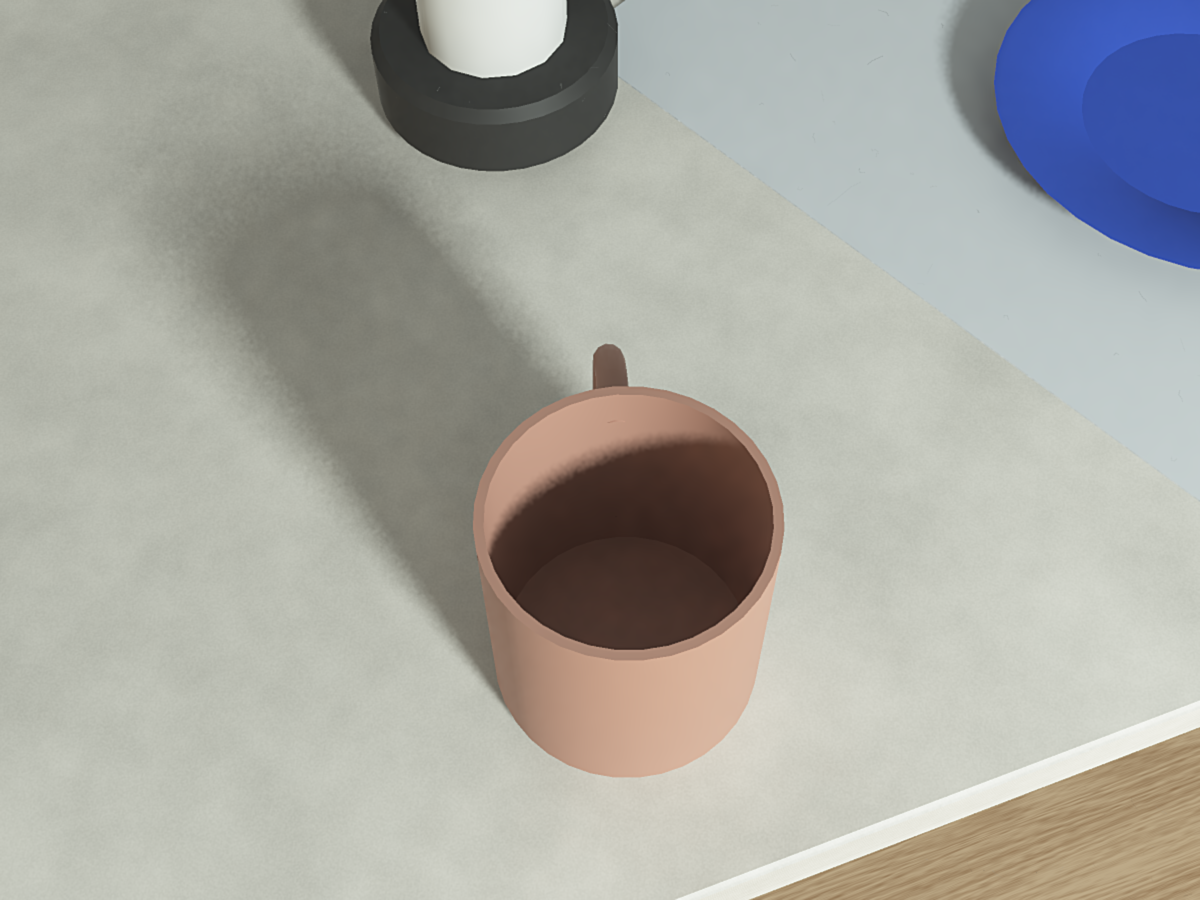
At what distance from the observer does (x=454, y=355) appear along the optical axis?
0.58 meters

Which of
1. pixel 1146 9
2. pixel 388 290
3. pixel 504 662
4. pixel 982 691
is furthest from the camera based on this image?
pixel 1146 9

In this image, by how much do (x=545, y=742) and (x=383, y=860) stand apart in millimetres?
62

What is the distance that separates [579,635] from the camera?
51.9cm

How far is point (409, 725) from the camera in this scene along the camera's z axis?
1.665ft

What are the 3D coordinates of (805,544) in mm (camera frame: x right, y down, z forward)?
(71, 33, 540)

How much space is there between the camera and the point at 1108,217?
59.5 cm

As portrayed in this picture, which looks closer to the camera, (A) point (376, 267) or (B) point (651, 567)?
(B) point (651, 567)

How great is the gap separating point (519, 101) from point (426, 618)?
0.675 ft

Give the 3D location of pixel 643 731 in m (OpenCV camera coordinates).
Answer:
(0.013, 0.084, 0.463)

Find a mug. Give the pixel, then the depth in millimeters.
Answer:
[627, 568], 532 millimeters

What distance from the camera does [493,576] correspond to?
43.0 cm

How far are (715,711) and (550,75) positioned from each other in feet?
0.88

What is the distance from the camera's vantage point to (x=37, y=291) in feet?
1.96

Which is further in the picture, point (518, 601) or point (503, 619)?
point (518, 601)

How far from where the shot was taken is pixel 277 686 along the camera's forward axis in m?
0.52

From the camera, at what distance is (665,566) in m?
0.53

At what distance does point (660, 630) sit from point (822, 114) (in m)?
0.24
